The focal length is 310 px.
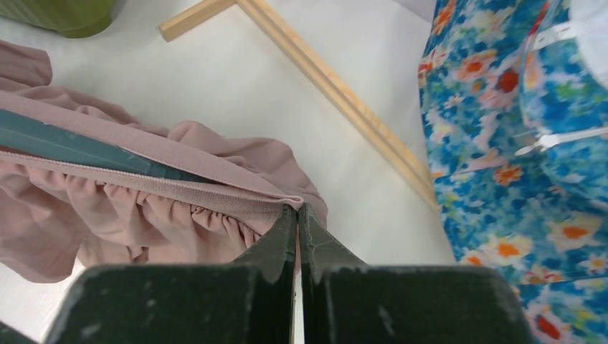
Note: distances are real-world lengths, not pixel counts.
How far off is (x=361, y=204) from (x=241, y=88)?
0.243 meters

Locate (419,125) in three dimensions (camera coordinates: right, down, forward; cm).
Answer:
(18.8, -7.6, 49.5)

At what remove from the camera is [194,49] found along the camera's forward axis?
0.463 m

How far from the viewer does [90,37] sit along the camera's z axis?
43.8 cm

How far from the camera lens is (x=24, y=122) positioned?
0.147 meters

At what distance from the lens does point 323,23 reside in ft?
1.697

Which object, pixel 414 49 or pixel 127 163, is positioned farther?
pixel 414 49

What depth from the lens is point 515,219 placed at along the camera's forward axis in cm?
29.2

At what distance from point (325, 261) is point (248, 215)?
83mm

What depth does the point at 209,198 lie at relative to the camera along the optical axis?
15.2cm

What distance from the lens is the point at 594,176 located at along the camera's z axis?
0.187 m

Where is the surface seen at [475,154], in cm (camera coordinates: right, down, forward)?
(19.1, -2.0, 34.0)

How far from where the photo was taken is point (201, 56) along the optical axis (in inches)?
18.15

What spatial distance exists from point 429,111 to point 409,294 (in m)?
0.367

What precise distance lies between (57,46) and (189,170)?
1.426 feet

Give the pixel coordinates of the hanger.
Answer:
(78, 147)

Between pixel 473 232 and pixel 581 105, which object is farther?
pixel 473 232
